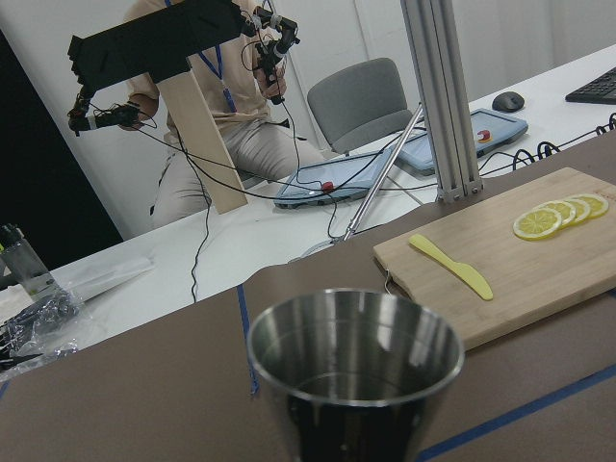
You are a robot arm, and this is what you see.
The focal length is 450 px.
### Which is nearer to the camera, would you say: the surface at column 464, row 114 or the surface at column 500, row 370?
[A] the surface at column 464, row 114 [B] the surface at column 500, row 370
B

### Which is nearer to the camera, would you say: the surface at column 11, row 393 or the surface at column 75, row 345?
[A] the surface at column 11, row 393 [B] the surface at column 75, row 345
A

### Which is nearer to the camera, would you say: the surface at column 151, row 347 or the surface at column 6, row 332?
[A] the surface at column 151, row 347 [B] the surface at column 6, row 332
A

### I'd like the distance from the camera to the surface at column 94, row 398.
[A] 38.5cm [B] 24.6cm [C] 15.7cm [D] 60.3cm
D

